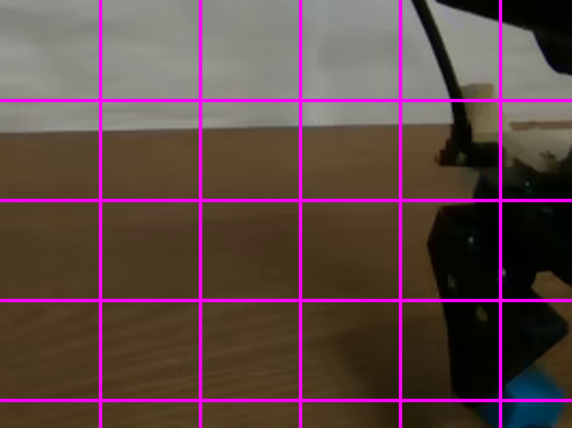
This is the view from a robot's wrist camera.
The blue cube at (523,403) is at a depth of 0.356 metres.
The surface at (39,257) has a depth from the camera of 0.440 metres.
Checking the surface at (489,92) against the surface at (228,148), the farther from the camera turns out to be the surface at (228,148).
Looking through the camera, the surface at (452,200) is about 0.593 metres away.
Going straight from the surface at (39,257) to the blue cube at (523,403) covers 0.293 metres.
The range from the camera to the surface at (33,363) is 0.355 metres.
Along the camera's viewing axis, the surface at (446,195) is 0.599 metres out.
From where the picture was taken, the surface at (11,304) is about 0.393 metres away.
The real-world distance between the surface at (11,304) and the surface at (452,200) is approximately 0.362 metres.
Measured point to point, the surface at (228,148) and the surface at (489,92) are 0.298 metres apart.
